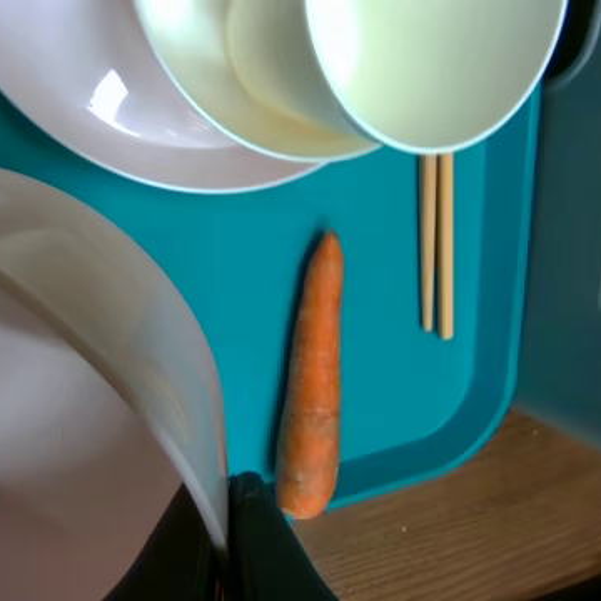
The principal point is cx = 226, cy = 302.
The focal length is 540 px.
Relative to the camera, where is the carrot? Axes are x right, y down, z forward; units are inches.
(1.4, 2.7, 9.3)

